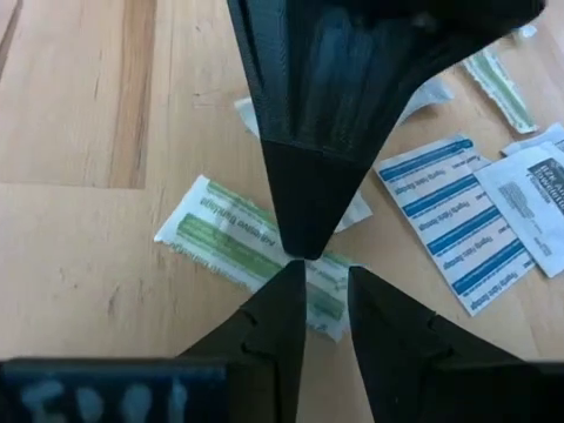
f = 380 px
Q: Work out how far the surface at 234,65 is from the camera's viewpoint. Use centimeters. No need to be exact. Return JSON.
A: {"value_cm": 15}
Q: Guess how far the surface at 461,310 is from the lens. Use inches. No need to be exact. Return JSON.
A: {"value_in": 5}
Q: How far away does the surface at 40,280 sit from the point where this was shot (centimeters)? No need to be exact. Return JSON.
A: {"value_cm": 9}
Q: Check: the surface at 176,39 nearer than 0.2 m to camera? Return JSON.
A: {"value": true}
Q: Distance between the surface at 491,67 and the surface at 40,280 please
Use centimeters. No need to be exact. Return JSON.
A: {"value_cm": 22}
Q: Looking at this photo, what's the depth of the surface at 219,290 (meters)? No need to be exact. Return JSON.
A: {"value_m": 0.11}
